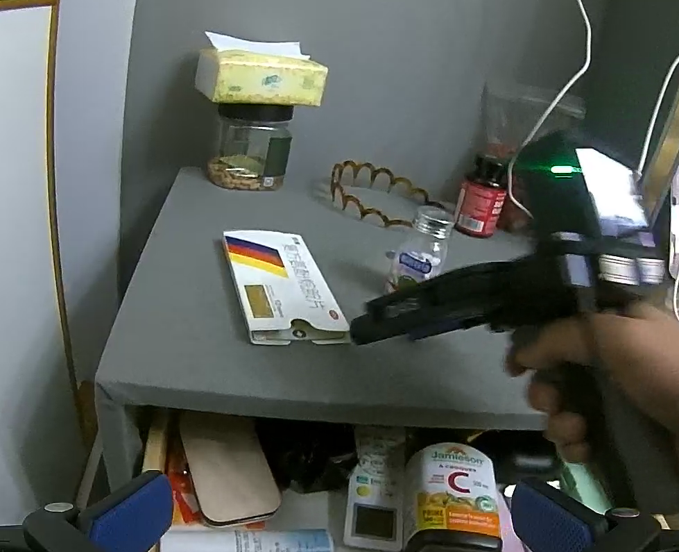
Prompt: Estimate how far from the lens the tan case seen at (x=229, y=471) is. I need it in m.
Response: 0.367

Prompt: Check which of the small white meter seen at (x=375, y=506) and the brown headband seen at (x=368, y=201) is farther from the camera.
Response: brown headband

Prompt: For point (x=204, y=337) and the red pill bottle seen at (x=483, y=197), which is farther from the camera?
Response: red pill bottle seen at (x=483, y=197)

